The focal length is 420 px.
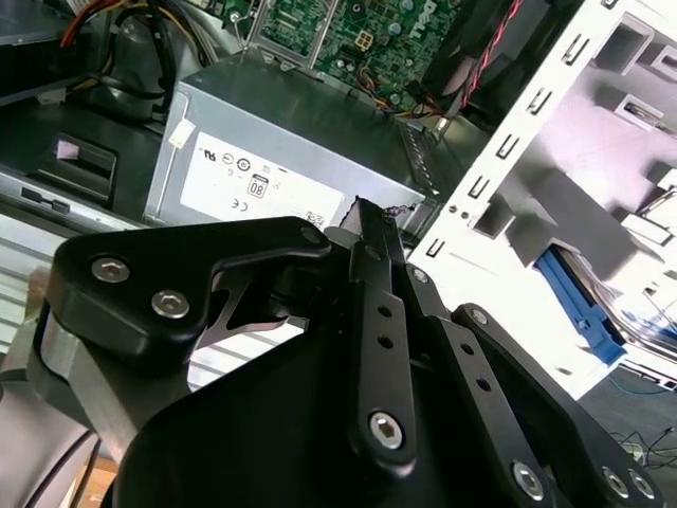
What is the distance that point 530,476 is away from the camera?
0.065 metres

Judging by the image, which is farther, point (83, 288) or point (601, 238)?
point (601, 238)

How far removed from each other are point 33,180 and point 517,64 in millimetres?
241

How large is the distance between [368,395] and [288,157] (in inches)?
6.26

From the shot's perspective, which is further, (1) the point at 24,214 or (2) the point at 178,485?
(1) the point at 24,214

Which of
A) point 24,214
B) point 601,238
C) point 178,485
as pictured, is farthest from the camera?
point 601,238

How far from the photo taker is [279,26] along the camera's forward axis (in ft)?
0.978

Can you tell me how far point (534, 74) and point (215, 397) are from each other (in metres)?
0.173

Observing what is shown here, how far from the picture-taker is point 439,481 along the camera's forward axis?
0.218 ft

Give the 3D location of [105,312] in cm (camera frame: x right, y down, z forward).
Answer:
(-3.8, 1.0, 6.8)

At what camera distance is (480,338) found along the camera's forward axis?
0.109 metres

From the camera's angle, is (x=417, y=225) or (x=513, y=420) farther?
(x=417, y=225)

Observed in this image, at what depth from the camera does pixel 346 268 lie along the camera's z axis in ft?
0.384

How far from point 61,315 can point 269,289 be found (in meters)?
0.047

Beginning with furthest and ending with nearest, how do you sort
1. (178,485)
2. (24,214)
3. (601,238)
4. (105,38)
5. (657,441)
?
(657,441)
(105,38)
(601,238)
(24,214)
(178,485)

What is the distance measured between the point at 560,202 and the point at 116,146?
1.155ft

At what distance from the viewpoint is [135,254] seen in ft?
0.265

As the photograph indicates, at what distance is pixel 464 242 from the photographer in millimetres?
409

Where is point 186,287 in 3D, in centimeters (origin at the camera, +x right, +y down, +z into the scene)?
(-2.8, 0.7, 7.9)

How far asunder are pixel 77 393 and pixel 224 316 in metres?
0.032

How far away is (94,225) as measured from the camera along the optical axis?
0.222 m

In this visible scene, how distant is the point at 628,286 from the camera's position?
256mm

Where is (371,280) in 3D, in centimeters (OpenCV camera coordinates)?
(0.9, 0.7, 10.7)
